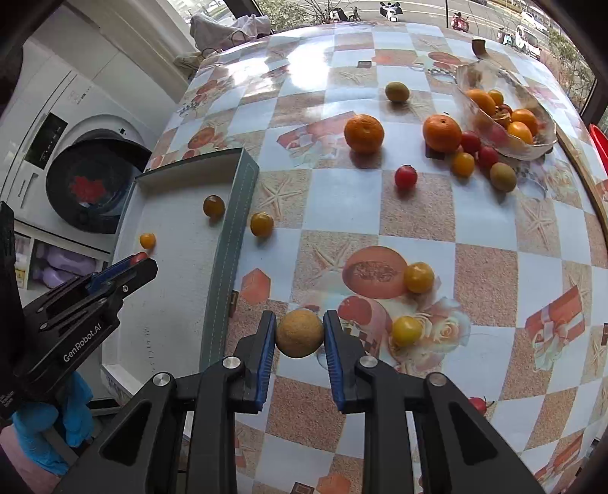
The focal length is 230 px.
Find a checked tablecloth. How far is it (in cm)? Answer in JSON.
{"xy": [342, 205], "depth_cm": 19.5}
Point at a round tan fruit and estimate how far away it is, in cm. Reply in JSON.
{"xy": [299, 333], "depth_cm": 10.8}
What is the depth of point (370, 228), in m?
0.182
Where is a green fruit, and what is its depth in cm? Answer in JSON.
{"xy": [397, 91], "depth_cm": 18.4}
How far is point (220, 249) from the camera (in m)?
0.187
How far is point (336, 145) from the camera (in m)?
0.211
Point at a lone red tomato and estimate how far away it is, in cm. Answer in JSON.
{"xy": [406, 177], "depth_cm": 16.6}
